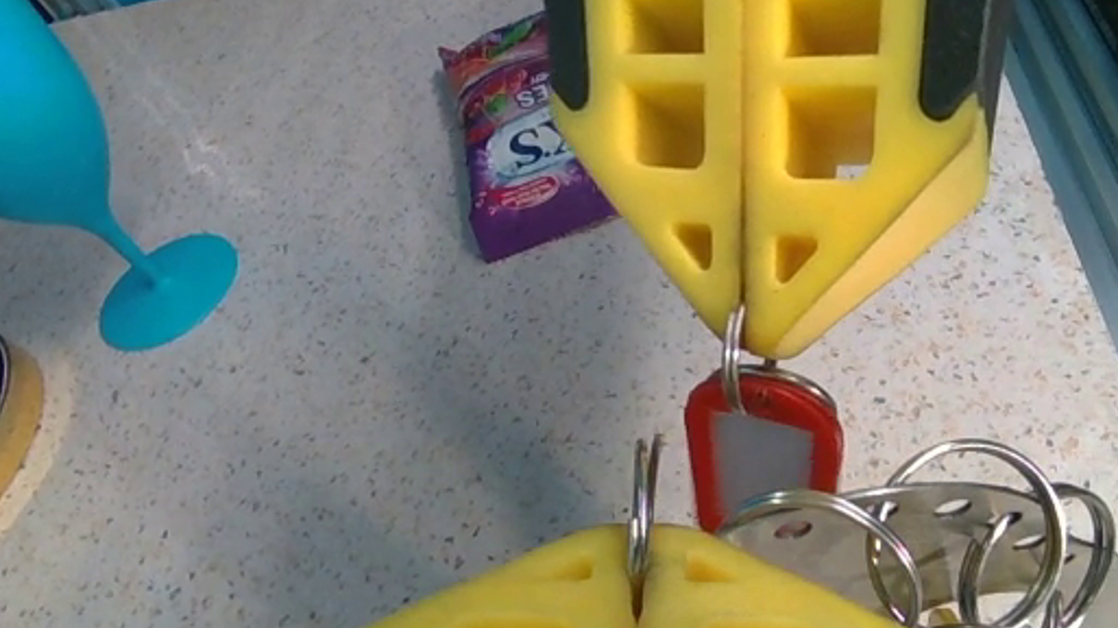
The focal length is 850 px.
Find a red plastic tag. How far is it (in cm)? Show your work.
Pixel: (781, 443)
Edges: (689, 457), (840, 425)
Span in the image = sqrt((840 - 689)^2 + (457 - 425)^2) = 154 px
Real span: about 2.1 cm
Distance from the camera = focal length * real span / span in the image = 850 * 2.1 / 154 = 11.6 cm
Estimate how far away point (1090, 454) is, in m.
0.261
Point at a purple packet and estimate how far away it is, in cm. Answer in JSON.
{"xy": [532, 192], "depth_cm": 38.2}
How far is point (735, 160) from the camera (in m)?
0.097
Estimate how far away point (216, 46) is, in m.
0.598
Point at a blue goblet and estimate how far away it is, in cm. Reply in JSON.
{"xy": [20, 142], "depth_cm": 32.4}
